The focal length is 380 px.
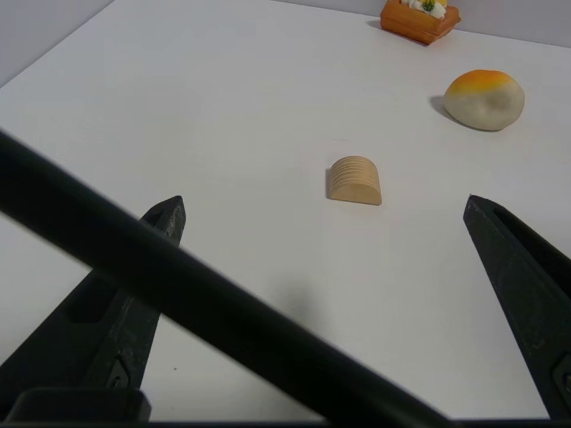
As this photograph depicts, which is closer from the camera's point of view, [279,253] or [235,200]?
[279,253]

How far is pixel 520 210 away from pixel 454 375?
153 millimetres

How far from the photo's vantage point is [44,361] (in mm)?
65

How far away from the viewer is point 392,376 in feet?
0.59

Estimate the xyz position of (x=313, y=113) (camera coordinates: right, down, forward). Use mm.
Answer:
(25, -90, 345)

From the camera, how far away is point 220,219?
242mm

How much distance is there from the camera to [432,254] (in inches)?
9.32

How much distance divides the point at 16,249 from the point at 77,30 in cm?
32.2

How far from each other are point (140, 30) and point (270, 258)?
362 millimetres

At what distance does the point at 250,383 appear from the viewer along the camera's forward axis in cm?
17.1

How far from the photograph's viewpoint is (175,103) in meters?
0.34

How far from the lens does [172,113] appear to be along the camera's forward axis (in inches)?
12.76

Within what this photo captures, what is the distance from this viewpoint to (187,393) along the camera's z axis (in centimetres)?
16.5

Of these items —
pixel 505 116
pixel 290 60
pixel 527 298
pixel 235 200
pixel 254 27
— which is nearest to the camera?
pixel 527 298

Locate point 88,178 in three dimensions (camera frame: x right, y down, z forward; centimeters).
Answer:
(-13.1, -2.4, 25.8)

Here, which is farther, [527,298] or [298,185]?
[298,185]

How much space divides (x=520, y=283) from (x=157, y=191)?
8.59 inches

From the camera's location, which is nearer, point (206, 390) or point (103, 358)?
point (103, 358)

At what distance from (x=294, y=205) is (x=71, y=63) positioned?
0.910 feet

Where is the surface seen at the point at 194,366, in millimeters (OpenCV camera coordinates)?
(-41, 69, 174)

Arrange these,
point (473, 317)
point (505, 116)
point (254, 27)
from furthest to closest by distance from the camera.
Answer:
point (254, 27) > point (505, 116) > point (473, 317)

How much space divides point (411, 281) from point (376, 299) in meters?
0.03

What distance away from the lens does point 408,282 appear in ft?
0.72
